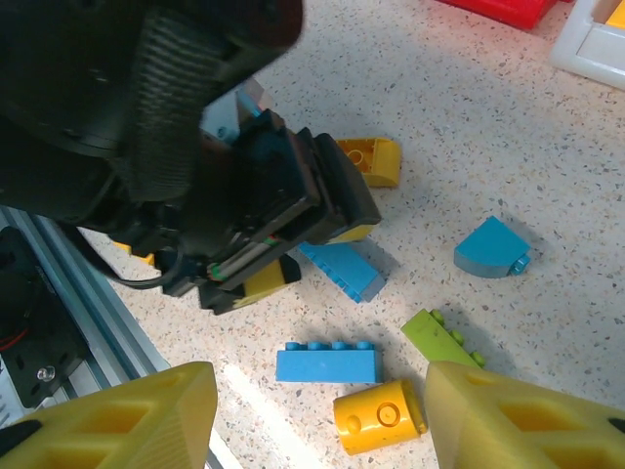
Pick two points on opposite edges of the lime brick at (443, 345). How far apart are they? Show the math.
Physical span ≈ 2.4 cm
Opposite edges: (428, 361), (457, 332)
Span in the image = √((457 − 428)² + (361 − 332)²) = 41 px
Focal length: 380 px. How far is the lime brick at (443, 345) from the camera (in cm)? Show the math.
Distance from the camera = focal length × physical span / span in the image = 380 × 2.4 / 41 = 22.2 cm
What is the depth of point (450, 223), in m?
0.270
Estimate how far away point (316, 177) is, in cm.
17.5
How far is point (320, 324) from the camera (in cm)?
27.5
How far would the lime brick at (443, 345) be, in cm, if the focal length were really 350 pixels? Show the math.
Distance from the camera = focal length × physical span / span in the image = 350 × 2.4 / 41 = 20.5 cm
